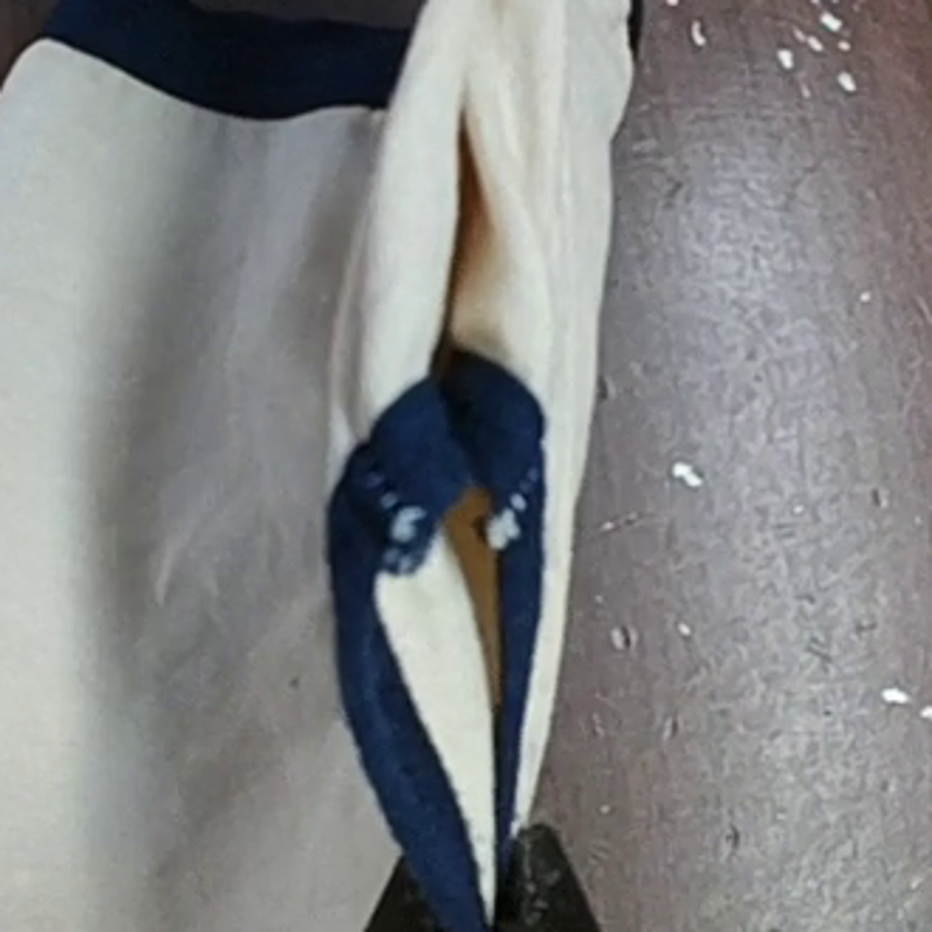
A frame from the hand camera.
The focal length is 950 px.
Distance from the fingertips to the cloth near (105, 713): 55 mm.
